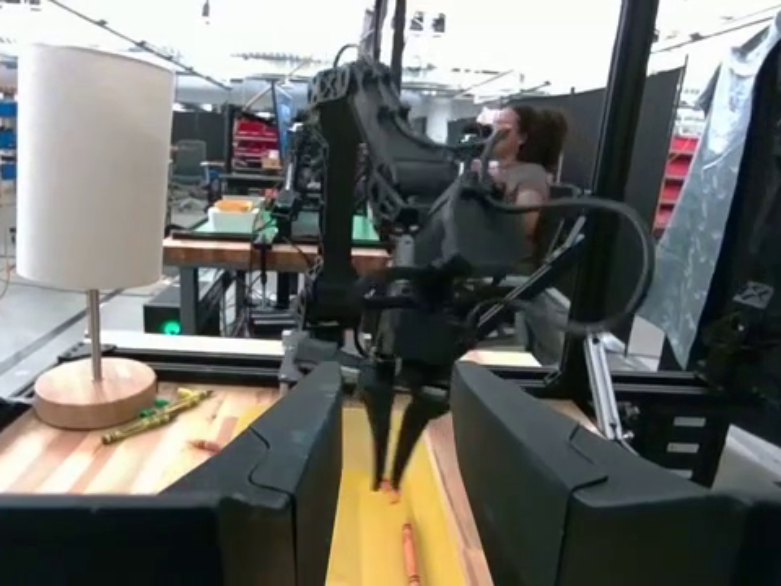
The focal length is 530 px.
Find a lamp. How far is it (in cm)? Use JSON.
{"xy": [95, 95], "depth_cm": 50.9}
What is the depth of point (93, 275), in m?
0.561
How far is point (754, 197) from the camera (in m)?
2.177
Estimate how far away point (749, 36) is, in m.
2.225
